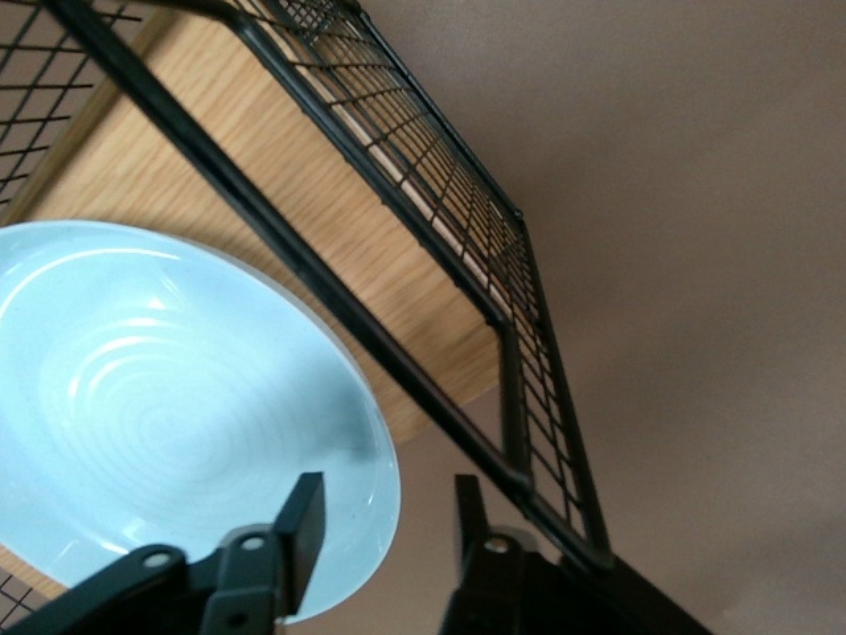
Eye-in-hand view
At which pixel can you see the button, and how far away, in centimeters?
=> I don't see a button.
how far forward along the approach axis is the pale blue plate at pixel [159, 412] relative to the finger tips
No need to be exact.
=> 3 cm in the pointing direction.
